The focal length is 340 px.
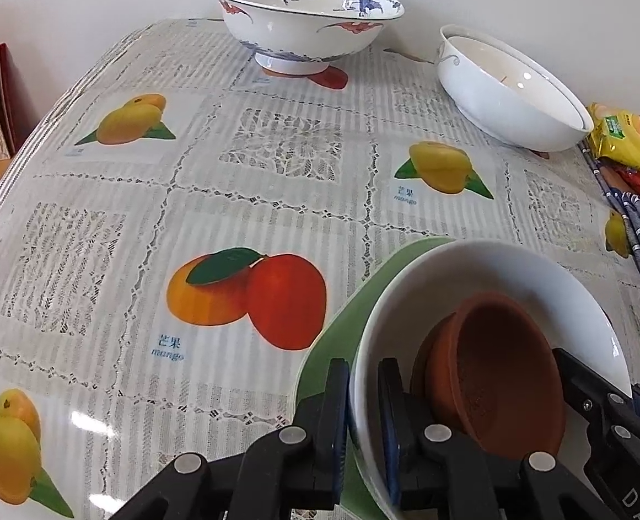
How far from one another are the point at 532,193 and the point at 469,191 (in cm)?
7.9

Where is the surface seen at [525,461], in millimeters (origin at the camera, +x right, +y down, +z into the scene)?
(47, 47, 58)

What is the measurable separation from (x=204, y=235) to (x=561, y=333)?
18.9cm

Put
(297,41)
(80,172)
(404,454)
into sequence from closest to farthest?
(404,454) → (80,172) → (297,41)

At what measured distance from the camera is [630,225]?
0.887ft

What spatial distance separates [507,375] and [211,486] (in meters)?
0.115

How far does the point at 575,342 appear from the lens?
117 millimetres

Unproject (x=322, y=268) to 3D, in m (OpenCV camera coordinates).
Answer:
(0.001, 0.005, 0.186)

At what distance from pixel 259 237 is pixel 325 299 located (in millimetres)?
50

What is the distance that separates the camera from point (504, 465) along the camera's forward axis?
0.062 metres

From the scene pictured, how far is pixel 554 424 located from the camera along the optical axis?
98 millimetres

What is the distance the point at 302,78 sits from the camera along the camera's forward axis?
28.5cm

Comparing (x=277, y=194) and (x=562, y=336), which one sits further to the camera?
(x=277, y=194)

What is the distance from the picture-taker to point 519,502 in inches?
2.08

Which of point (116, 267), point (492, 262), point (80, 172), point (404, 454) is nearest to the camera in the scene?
point (404, 454)

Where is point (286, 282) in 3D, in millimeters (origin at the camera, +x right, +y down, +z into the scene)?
(-17, 11, 178)

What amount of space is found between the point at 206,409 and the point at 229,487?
0.267ft

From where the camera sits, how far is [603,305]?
21.4 cm

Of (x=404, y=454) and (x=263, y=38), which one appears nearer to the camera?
(x=404, y=454)

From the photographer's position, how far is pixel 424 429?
0.075 metres

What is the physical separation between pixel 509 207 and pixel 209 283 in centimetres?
23.1

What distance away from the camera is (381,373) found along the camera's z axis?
0.095 metres

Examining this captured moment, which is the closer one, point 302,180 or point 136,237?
point 136,237
